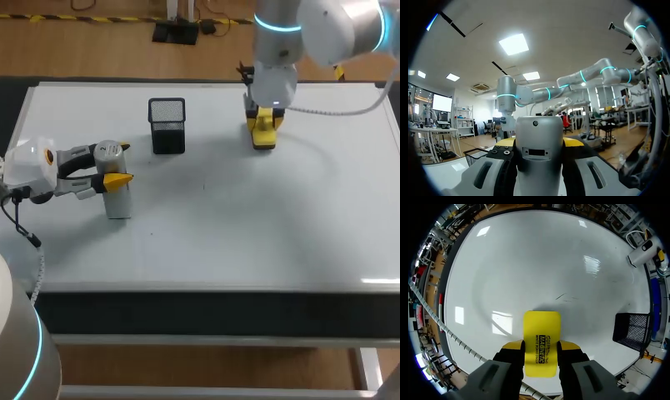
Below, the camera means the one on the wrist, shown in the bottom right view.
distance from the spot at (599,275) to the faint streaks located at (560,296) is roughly 10.8 cm
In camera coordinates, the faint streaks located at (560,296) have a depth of 14.9 cm.
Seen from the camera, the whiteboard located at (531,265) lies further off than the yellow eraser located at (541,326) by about 4.8 cm.
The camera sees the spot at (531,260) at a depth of 15.2 cm.
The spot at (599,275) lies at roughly 15.3 cm from the camera.
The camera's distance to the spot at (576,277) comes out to 15.2 cm.
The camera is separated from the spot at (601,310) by 14.9 cm.
